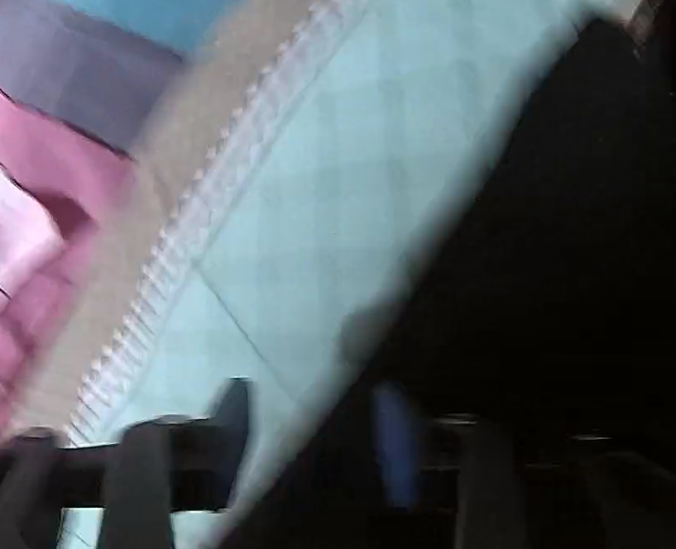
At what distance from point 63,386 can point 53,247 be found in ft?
1.440

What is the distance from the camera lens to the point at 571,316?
147 mm

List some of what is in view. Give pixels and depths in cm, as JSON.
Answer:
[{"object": "pants", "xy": [673, 244], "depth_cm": 13.2}, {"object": "teal quilt", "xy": [367, 136], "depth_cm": 19.1}]

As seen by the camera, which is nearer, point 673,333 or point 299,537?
point 673,333

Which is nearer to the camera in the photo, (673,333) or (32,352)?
(673,333)

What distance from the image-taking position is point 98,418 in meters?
0.275

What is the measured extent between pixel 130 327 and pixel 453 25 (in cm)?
18.6

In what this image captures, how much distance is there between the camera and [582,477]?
76 mm

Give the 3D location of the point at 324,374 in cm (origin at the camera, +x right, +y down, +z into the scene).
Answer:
(-0.4, 3.2, 19.4)

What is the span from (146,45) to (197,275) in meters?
0.450

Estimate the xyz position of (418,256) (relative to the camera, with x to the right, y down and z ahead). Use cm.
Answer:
(2.3, -0.5, 17.6)

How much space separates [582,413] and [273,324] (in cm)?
10.7

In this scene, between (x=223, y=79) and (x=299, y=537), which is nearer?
(x=299, y=537)

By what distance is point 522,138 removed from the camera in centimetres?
15.9

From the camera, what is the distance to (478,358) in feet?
0.529

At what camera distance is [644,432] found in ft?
0.432

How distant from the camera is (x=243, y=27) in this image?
0.245 meters

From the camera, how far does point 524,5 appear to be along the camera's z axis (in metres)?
0.162
